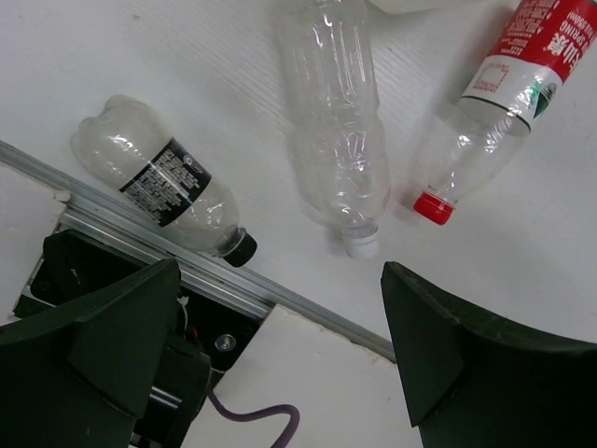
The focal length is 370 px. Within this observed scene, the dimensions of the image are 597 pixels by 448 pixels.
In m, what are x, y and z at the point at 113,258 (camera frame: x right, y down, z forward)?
(-0.156, 0.027, 0.319)

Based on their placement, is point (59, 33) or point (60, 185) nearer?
point (59, 33)

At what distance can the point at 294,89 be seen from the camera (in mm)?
300

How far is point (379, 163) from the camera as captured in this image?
1.093ft

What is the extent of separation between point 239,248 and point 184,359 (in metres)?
0.099

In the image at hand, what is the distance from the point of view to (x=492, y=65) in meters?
0.281

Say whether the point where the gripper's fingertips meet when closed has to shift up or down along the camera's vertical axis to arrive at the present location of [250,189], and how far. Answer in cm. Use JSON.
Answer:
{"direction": "up", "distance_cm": 5.0}

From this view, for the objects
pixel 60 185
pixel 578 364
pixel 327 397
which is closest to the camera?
pixel 578 364

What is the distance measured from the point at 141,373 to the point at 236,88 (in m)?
0.238

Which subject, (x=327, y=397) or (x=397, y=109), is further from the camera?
(x=327, y=397)

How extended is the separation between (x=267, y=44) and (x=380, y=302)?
27.0 cm

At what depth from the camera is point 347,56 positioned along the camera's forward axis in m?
0.296

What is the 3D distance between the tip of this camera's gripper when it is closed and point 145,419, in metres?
0.136

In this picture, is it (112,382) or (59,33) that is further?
(59,33)

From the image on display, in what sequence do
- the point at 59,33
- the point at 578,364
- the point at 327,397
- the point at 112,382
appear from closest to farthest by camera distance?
1. the point at 578,364
2. the point at 112,382
3. the point at 59,33
4. the point at 327,397

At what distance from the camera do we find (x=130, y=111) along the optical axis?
0.244 meters

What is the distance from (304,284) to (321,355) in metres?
0.087

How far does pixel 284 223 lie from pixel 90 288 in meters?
0.183

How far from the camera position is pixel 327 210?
342 millimetres

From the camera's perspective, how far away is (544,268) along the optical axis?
1.346 ft

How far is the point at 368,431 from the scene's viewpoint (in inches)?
17.48

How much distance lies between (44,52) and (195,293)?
0.225 m

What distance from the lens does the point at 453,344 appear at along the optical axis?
0.083 m

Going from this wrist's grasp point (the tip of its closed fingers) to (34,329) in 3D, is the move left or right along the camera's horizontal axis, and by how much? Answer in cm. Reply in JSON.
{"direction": "left", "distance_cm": 5.1}

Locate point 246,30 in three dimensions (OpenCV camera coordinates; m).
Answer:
(-0.034, -0.152, 0.280)

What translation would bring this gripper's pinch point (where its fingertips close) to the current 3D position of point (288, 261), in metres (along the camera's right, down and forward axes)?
(0.003, 0.016, 0.204)

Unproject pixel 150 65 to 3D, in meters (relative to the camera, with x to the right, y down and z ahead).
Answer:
(-0.108, -0.124, 0.278)
